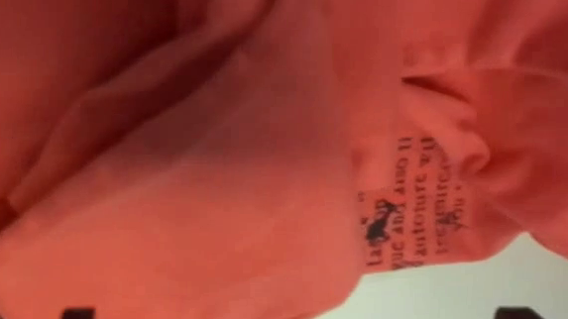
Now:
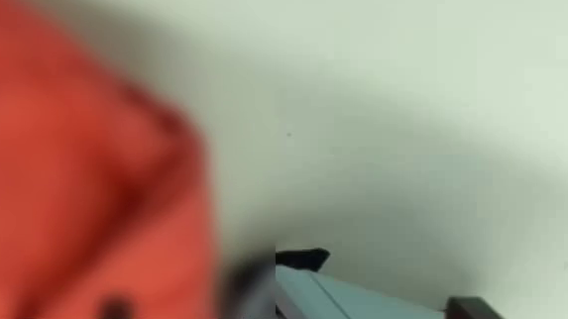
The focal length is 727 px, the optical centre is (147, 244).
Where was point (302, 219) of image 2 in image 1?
out of view
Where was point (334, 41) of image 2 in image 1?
out of view
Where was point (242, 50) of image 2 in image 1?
out of view
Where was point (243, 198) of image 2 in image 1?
out of view
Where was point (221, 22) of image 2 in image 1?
out of view
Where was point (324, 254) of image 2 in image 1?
out of view
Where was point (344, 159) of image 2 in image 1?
out of view
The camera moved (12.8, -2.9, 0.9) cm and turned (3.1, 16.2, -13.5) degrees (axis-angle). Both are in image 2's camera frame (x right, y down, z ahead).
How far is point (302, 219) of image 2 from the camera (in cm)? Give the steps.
In image 1: out of view, so can't triangulate
Estimated depth ≈ 30.6 cm
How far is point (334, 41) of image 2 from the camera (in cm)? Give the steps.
In image 1: out of view, so can't triangulate
Estimated depth ≈ 26.2 cm
